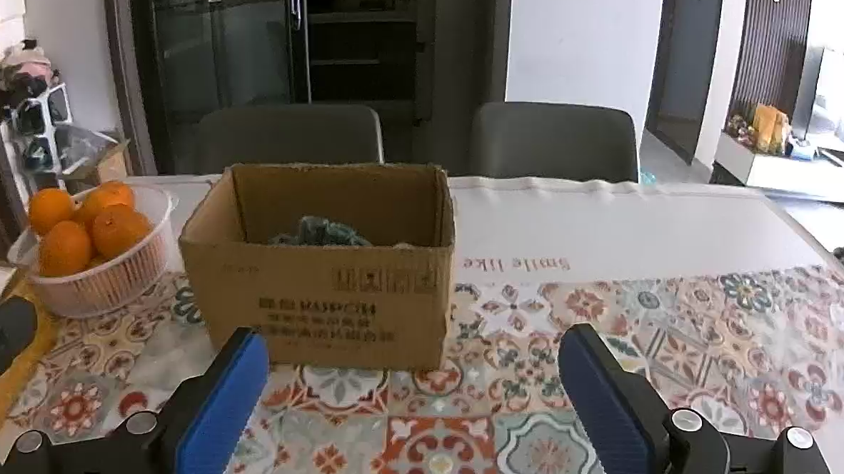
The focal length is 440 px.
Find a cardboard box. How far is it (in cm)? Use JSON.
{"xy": [323, 305], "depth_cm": 36.1}
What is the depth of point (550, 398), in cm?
37.8
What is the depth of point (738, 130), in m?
2.14
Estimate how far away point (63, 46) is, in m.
1.37
